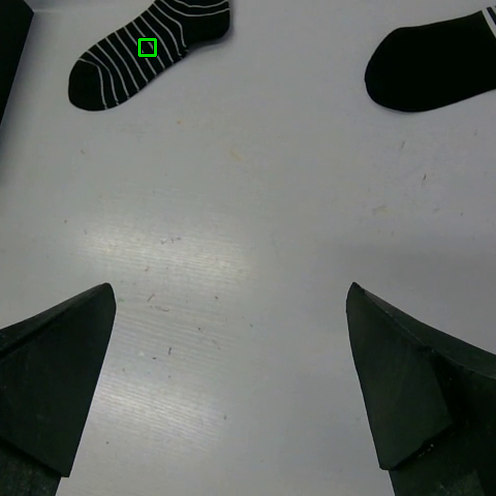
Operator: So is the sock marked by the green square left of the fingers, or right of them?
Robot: Left
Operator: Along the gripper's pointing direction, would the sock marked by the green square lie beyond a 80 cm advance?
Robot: No
